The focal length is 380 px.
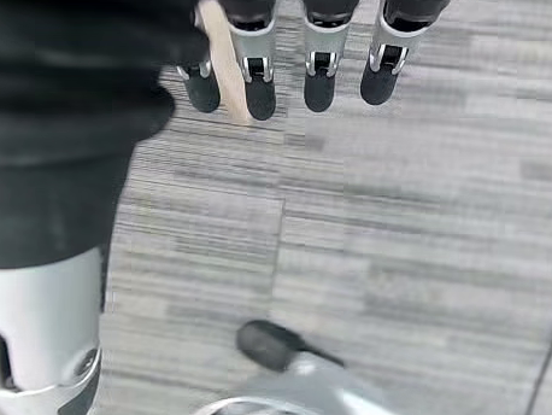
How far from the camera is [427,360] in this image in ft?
2.001

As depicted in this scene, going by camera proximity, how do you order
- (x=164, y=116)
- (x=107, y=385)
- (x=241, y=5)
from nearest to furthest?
1. (x=164, y=116)
2. (x=241, y=5)
3. (x=107, y=385)

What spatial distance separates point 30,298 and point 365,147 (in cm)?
58.8

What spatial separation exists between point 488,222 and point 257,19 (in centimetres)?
59.3

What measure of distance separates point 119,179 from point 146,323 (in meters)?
0.597

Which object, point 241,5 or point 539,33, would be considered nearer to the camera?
point 241,5

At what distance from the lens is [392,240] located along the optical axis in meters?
0.610

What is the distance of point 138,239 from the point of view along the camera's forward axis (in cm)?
60.8

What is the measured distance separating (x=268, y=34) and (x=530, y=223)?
2.030ft

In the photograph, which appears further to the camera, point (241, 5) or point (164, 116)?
point (241, 5)

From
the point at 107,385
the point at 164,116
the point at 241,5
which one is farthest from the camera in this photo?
the point at 107,385

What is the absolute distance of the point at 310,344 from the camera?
0.607m

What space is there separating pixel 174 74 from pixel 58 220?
24.00 inches

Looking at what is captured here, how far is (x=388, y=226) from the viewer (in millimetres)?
611

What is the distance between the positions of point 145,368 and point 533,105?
734 millimetres

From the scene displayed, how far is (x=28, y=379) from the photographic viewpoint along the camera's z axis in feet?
0.239

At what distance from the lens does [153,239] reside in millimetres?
608

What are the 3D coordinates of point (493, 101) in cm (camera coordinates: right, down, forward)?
(33.5, -16.4, 61.5)

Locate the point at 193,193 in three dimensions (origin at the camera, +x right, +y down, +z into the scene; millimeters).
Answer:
(-136, -22, 610)

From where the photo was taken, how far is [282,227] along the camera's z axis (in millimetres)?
609

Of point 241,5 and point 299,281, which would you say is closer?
point 241,5

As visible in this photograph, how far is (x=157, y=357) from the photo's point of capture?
0.604 metres

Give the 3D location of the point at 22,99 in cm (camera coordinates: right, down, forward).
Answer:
(-3.3, -1.4, 4.7)
